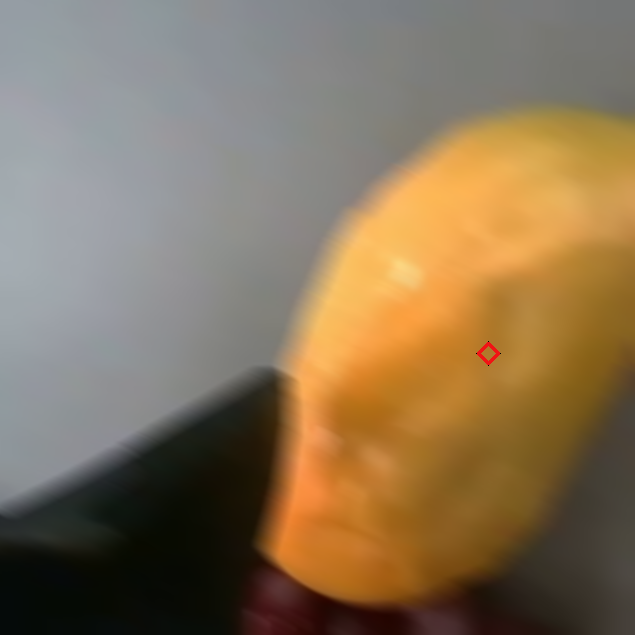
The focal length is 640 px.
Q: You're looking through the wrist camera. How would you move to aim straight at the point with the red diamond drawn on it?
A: right 0.1 inches; up 0.5 inches
